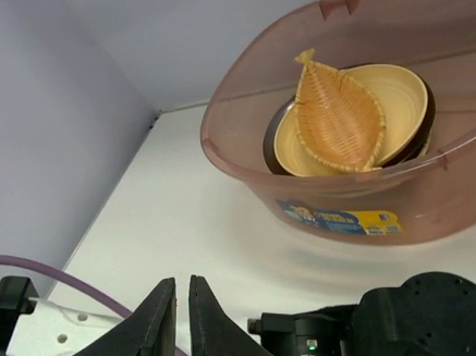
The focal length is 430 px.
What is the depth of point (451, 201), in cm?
41.4
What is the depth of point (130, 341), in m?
0.098
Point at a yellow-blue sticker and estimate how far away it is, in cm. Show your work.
Location: (344, 221)
Opposite edges: (285, 212), (401, 226)
Size in pixels = √((401 - 285)² + (226 - 212)²) = 117 px
Actual size ≈ 13.7 cm
Depth = focal length · actual size / size in pixels = 430 · 13.7 / 117 = 50.4 cm
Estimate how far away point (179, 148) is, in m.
0.905
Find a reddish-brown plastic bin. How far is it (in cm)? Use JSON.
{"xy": [465, 25], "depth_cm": 55.0}
